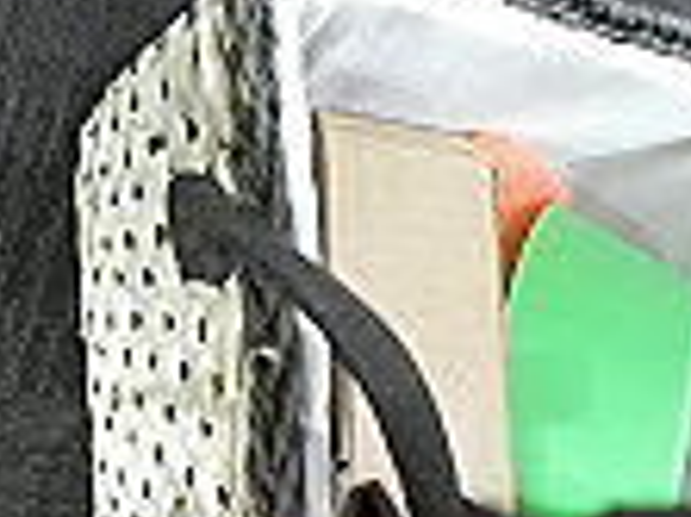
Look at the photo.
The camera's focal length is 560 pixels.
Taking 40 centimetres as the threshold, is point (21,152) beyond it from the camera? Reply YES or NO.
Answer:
NO
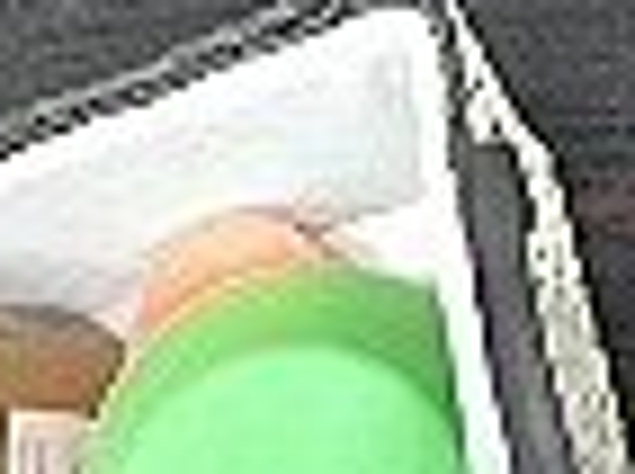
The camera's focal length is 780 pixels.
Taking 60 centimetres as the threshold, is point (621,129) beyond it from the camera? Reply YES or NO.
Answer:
NO
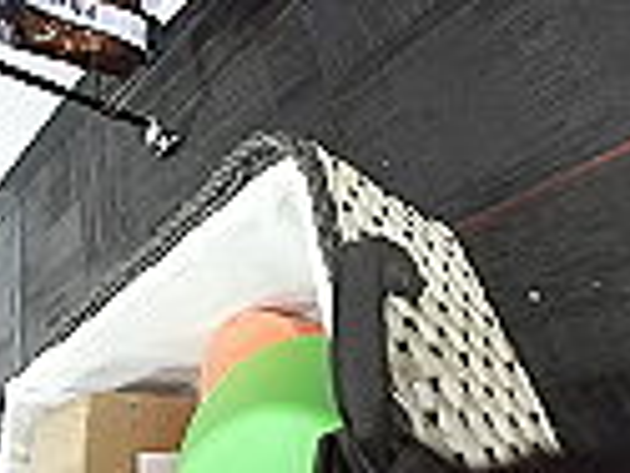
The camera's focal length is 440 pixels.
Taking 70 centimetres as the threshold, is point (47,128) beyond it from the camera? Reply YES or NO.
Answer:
YES
